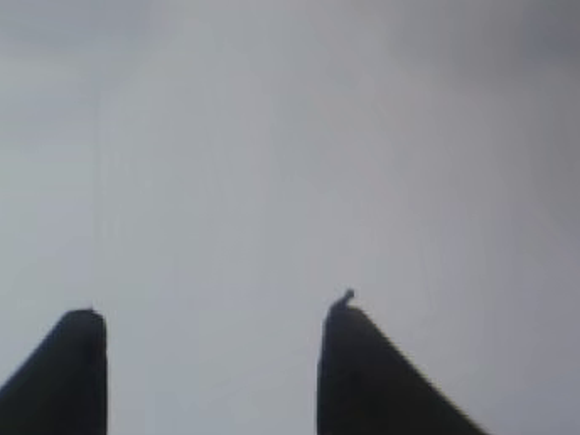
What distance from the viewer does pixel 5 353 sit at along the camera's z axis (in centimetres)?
26.9

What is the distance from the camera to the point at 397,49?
26.3cm

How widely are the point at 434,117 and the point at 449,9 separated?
34 mm

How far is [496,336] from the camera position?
0.29 m

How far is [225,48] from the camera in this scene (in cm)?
25.4

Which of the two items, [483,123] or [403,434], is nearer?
[403,434]

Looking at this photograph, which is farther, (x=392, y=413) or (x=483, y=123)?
(x=483, y=123)

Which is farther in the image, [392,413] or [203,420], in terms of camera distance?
[203,420]

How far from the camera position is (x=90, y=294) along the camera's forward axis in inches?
10.54

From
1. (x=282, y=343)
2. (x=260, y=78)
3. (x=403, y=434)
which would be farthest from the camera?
(x=282, y=343)

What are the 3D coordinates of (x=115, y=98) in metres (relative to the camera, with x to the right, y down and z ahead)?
(-0.054, -0.037, 0.253)

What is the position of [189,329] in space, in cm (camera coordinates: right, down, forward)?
(-3.3, 3.7, 27.6)

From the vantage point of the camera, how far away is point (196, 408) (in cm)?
28.3

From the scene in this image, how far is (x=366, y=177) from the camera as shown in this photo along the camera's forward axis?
0.27 meters

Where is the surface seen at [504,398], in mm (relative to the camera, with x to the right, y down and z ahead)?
(72, 60, 298)

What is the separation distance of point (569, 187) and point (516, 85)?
0.04 metres

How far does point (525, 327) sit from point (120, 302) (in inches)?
5.32

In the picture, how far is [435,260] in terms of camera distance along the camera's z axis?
11.12 inches

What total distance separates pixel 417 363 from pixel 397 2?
12.0 cm

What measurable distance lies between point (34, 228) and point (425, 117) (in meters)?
0.13

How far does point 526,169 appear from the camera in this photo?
0.916 ft

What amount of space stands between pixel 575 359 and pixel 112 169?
168 millimetres

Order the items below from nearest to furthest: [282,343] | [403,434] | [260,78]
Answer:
[403,434] → [260,78] → [282,343]
